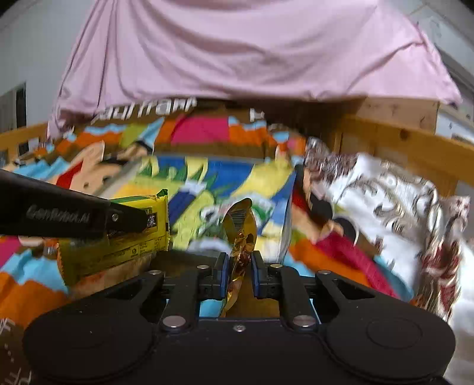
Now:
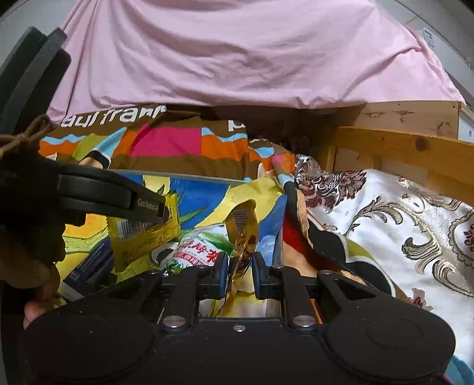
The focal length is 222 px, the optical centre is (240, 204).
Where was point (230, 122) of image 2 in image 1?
[251, 111]
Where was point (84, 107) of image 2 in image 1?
[117, 99]
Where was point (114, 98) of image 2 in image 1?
[147, 91]
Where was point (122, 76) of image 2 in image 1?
[151, 71]
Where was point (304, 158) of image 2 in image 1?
[313, 143]
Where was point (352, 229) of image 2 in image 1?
[340, 198]
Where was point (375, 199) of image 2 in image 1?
[359, 176]
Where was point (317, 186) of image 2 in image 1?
[321, 166]
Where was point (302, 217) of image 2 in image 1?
[306, 189]
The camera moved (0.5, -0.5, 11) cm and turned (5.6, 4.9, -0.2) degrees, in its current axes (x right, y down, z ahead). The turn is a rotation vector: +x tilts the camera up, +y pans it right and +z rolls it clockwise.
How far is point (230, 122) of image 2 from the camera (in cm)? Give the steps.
Match in image 1: (251, 111)
Lens distortion: too large to triangulate
Depth ≈ 52.0 cm
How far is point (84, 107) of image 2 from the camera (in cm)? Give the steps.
Match in image 1: (117, 99)
Lens distortion: too large to triangulate
Depth ≈ 54.7 cm
